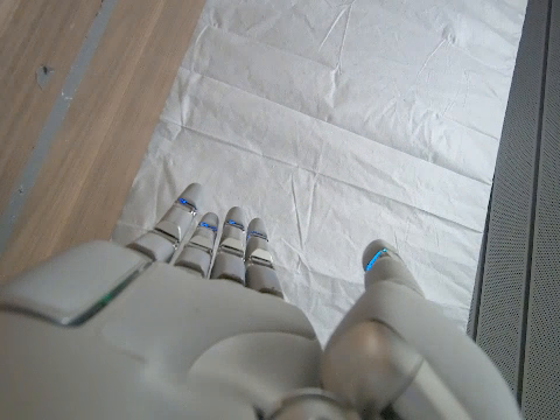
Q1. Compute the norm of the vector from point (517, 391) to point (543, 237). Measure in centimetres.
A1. 60.8 cm.

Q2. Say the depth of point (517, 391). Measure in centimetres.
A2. 108.2 cm.

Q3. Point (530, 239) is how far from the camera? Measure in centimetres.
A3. 120.7 cm.

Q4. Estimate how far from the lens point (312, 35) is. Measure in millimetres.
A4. 598 mm.

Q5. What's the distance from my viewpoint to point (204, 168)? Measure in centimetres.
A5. 50.5 cm.

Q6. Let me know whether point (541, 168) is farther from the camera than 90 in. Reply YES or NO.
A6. NO.

